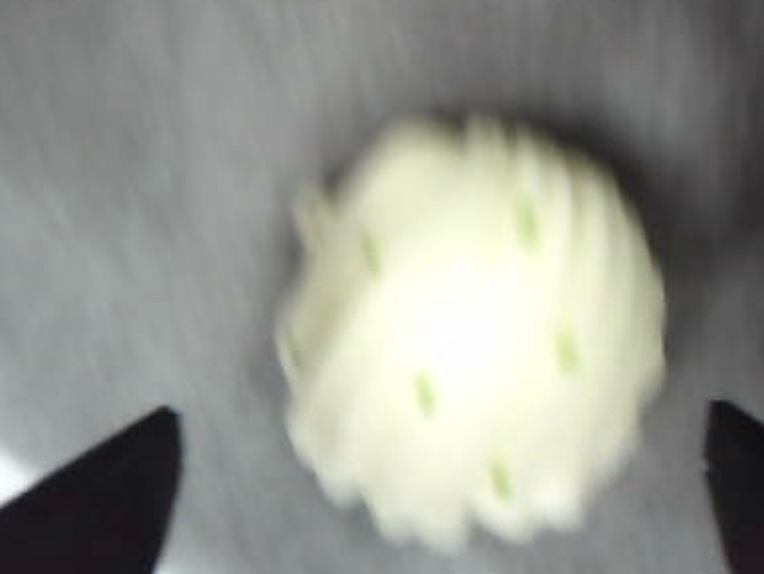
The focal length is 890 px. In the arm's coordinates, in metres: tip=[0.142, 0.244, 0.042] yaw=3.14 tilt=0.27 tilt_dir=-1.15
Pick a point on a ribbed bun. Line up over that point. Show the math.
Ribbed bun: pixel (474, 327)
Where the gripper would land: (446, 435)
Offset right in the image ≈ 0.004 m
Offset up in the image ≈ 0.017 m
Image right, in the arm's axes = (cos(yaw), sin(yaw)) = (cos(3.14), sin(3.14)) = (-1.000, 0.002)
Image up, in the arm's axes = (-sin(yaw), cos(yaw)) = (-0.002, -1.000)
Move = offset right × image right + offset up × image up = 0.004 × (-1.000, 0.002) + 0.017 × (-0.002, -1.000) = (-0.004, -0.017) m
New position = tip + move = (0.142, 0.244) + (-0.004, -0.017) = (0.138, 0.227) m
Distance to move = √((-0.004)² + (-0.017)²) = 0.017 m
Lined up to begin with (within 0.02 m)? 0.017 < 0.02, so yes
